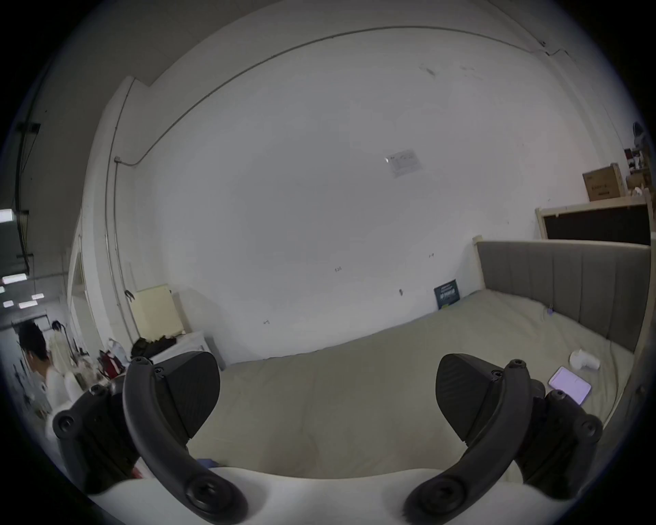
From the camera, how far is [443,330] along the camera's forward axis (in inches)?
32.89

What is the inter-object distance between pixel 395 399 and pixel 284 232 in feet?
3.751

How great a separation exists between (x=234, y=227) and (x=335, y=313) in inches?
38.41

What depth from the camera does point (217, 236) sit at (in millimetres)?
1381

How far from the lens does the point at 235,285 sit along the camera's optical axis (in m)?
1.383

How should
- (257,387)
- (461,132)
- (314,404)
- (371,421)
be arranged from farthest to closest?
(461,132)
(257,387)
(314,404)
(371,421)

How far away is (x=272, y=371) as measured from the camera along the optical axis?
106.7cm

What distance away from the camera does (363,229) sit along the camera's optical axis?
1207 mm

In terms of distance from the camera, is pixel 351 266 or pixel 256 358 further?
pixel 256 358

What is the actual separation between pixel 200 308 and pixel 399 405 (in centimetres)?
168.4

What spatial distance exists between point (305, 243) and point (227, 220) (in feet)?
2.174

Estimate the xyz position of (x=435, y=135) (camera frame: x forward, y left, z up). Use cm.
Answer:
(106.7, -77.2, 91.7)

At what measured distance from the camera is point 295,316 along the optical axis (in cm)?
131.7

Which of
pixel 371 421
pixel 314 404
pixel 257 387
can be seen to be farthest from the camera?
pixel 257 387

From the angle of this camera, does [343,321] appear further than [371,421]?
Yes

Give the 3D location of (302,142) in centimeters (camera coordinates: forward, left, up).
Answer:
(121.7, 18.4, 86.6)

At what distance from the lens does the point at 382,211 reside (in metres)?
1.179

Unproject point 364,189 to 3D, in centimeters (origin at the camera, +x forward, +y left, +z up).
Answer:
(118.5, -23.2, 47.5)

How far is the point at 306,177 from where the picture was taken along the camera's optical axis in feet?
4.051

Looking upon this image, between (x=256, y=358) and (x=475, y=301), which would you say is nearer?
(x=475, y=301)

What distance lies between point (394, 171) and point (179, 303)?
2170 millimetres

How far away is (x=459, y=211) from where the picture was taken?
42.95 inches

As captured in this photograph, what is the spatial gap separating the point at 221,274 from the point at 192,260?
1.206ft
